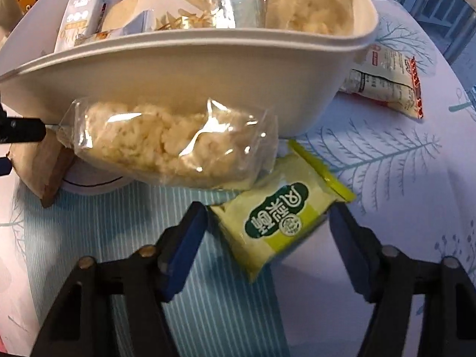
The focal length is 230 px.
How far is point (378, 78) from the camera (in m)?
0.147
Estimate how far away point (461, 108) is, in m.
0.158
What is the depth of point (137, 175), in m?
0.089
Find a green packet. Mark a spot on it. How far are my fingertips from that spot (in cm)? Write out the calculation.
Where the fingertips would meet: at (270, 208), depth ≈ 12.9 cm
Green packet: at (288, 202), depth ≈ 11.2 cm
Ahead = object depth - fingertip depth = 11.2 - 12.9 = -1.7 cm
Right of the fingertips ≈ 0.9 cm
Down from the fingertips ≈ -0.8 cm
Total distance = √(ahead² + right² + down²) = √((-1.7)² + 0.9² + (-0.8)²) = 2.1 cm
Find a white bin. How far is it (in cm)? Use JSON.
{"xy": [292, 74], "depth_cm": 7.6}
